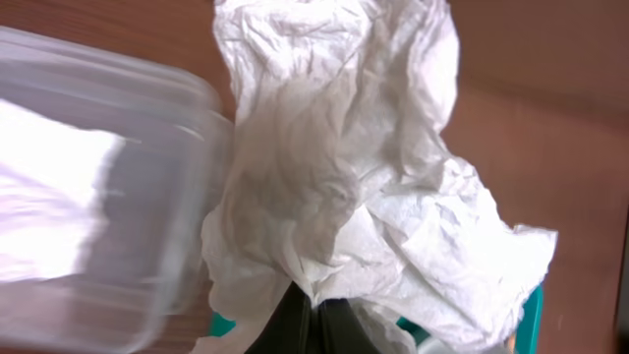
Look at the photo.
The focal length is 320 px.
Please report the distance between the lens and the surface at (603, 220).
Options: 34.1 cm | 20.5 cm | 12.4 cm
34.1 cm
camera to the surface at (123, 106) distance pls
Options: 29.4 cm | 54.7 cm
29.4 cm
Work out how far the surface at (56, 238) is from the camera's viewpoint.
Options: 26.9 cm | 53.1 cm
26.9 cm
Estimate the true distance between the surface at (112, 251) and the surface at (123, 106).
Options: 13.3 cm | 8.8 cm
13.3 cm
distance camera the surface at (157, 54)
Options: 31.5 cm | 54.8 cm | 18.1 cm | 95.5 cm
31.5 cm
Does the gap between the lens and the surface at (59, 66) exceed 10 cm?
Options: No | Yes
Yes
